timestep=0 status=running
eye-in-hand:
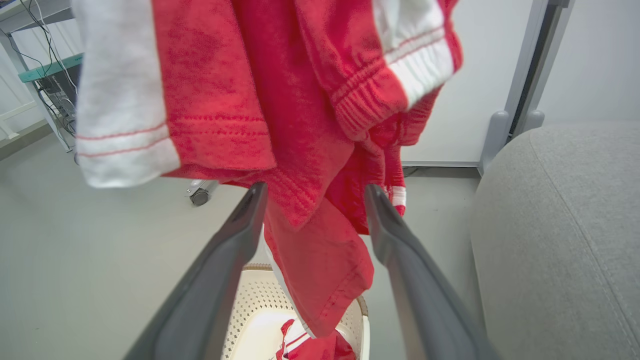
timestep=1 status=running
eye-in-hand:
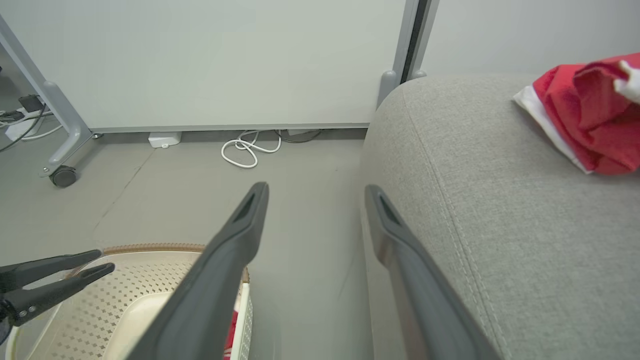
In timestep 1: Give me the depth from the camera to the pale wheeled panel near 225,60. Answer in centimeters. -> 61.8 centimetres
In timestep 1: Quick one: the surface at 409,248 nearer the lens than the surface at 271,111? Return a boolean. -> True
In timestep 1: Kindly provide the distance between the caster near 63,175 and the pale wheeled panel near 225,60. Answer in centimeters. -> 58.1 centimetres
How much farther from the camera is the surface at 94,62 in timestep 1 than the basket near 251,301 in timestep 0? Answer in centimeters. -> 9.7 centimetres
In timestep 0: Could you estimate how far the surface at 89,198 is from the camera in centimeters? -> 105.4 centimetres
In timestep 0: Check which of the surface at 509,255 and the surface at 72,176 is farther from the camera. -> The surface at 72,176
